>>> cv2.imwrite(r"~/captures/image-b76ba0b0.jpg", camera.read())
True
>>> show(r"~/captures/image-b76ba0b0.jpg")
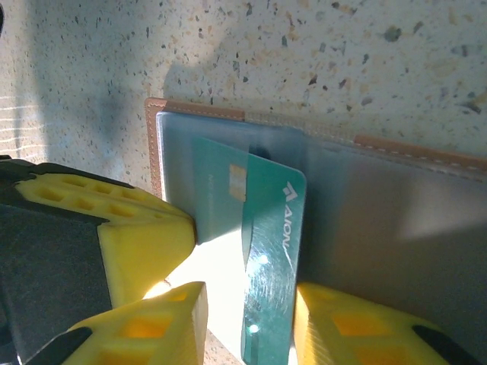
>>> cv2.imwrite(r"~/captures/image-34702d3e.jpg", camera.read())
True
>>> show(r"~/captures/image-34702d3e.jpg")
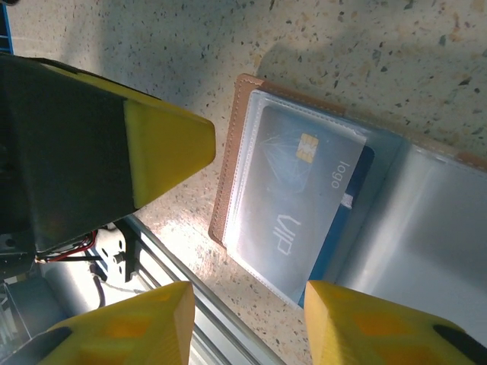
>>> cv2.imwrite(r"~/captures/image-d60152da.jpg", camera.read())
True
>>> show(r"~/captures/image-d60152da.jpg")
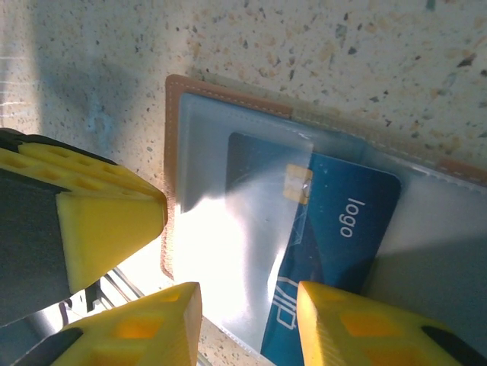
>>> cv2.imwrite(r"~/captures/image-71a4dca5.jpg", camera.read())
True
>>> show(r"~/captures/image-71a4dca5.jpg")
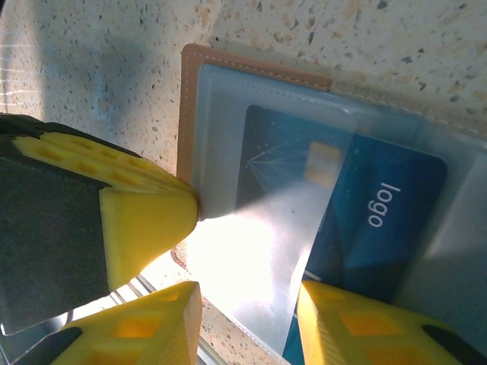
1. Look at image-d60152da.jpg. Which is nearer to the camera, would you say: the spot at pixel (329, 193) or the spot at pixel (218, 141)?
spot at pixel (329, 193)
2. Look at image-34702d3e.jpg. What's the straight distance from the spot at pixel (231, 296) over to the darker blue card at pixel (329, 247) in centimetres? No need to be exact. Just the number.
10
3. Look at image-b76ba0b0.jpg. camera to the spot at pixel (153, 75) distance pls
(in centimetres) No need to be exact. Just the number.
14
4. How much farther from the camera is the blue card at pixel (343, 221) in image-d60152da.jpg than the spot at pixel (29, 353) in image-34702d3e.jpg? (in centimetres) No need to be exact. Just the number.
3
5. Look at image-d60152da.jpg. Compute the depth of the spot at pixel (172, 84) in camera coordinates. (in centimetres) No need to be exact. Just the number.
13
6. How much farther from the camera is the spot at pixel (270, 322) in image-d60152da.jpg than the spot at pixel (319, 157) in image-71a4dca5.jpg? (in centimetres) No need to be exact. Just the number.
3
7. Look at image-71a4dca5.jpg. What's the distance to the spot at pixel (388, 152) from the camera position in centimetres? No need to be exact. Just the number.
7
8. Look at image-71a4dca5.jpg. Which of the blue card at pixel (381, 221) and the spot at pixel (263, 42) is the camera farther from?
spot at pixel (263, 42)
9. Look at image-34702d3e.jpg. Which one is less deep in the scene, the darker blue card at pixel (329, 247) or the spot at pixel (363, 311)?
spot at pixel (363, 311)
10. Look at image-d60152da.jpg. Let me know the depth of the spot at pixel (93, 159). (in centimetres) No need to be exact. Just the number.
13
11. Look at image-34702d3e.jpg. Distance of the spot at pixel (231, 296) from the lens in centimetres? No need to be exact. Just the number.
21
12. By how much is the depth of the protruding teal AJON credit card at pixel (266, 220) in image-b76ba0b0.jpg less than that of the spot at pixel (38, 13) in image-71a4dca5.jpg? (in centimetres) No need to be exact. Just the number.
10
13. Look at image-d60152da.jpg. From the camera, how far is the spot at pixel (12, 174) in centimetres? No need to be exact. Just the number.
9
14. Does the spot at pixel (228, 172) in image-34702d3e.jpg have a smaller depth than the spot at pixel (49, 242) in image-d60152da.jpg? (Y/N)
N.
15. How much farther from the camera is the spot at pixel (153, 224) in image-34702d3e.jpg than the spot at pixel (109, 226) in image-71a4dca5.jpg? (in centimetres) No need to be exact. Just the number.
17
